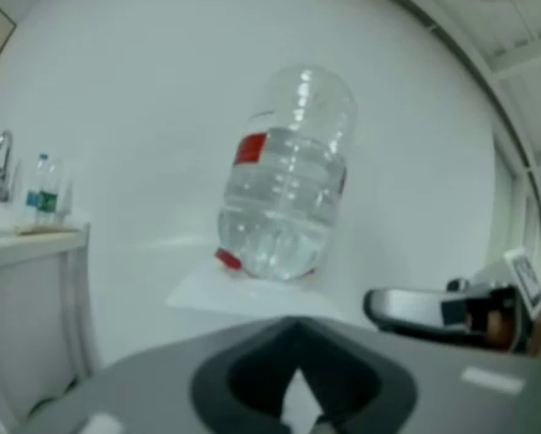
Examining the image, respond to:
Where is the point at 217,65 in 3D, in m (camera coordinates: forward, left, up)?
(0.553, 0.200, 0.528)

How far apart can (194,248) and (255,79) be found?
592 millimetres

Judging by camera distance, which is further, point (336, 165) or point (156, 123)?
point (156, 123)

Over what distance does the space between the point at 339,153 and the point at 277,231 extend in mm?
197

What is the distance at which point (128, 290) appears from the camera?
514 mm

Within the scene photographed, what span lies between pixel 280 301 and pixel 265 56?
0.791m

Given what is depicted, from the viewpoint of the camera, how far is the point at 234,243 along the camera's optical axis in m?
0.329

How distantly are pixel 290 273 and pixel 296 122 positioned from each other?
27.5 centimetres

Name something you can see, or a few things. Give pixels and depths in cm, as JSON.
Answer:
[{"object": "bottle", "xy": [284, 174], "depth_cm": 30.7}]

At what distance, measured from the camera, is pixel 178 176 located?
54.2cm

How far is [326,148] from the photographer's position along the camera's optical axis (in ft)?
1.066

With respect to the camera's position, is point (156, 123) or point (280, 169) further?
point (156, 123)

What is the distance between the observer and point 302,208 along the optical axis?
0.315 meters

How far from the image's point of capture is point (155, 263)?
0.531 metres

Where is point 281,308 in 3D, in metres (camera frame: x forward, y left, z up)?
(0.266, -0.015, -0.138)

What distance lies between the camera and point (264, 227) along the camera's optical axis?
1.024 ft

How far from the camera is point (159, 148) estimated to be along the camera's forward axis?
0.531m
